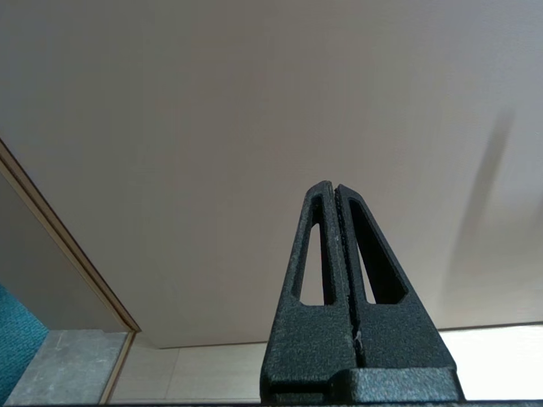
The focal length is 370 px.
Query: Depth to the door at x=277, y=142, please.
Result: 539 millimeters.
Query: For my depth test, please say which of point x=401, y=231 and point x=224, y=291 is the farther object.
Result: Point x=224, y=291.
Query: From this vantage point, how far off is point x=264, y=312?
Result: 804 millimeters.
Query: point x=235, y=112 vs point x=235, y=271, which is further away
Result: Point x=235, y=271.
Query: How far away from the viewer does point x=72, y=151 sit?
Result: 574 millimeters.
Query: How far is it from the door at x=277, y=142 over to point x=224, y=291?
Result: 370 millimeters.
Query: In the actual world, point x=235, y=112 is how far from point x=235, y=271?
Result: 332 millimeters.
